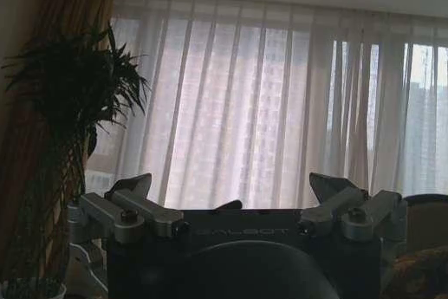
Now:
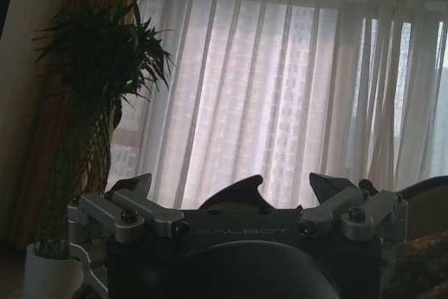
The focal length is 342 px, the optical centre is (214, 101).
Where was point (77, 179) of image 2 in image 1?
[50, 212]
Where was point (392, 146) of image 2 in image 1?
[366, 161]
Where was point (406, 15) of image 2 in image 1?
[374, 37]
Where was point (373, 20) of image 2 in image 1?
[344, 42]
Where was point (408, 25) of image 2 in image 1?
[376, 47]
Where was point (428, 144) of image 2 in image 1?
[400, 161]
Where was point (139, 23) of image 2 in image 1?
[114, 49]
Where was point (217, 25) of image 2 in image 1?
[193, 45]
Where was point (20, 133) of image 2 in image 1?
out of view
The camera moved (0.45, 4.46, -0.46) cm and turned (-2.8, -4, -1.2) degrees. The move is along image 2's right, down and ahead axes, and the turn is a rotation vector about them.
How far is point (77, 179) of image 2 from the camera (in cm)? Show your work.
In image 1: (50, 212)
Lens distortion: small
Corrected for the turn = (50, 212) rotated by (2.8, 4, 1.2) degrees = (79, 188)
Shift in y = 188 − 179 = 9 px, too small to triangulate
Estimated depth ≈ 182.1 cm
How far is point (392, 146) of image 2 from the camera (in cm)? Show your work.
In image 1: (366, 161)
Lens distortion: small
Corrected for the turn = (366, 161) rotated by (2.8, 4, 1.2) degrees = (393, 149)
Shift in y = 149 − 146 = 3 px, too small to triangulate
Estimated depth ≈ 226.6 cm
